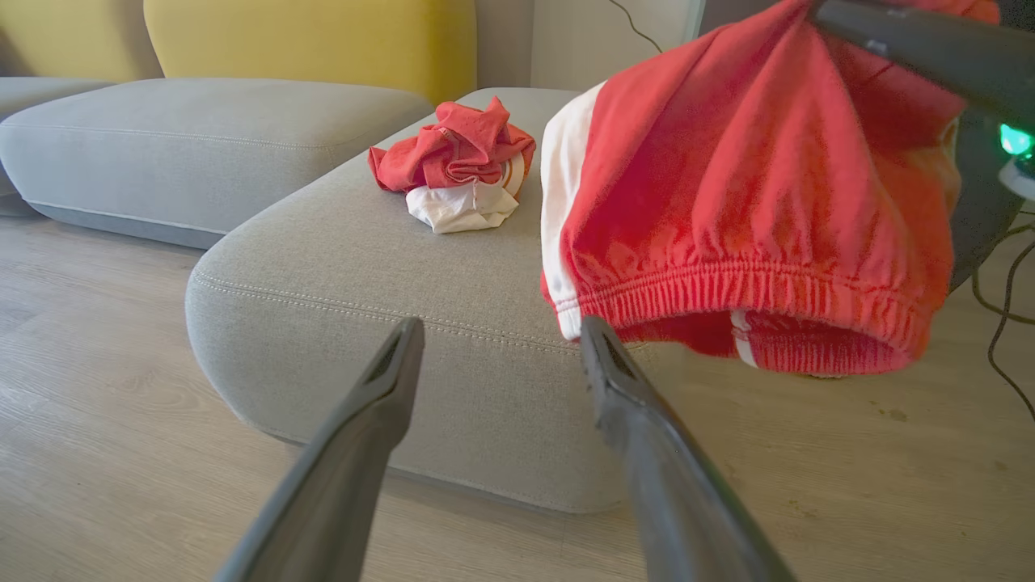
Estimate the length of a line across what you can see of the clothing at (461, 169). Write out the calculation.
Physical size ≈ 15.2 cm
Endpoints: (407, 203), (522, 132)
Size in the image = √((522 - 407)² + (203 - 132)²) = 135 px
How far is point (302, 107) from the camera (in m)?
0.91
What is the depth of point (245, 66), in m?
1.25
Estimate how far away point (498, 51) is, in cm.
131.5
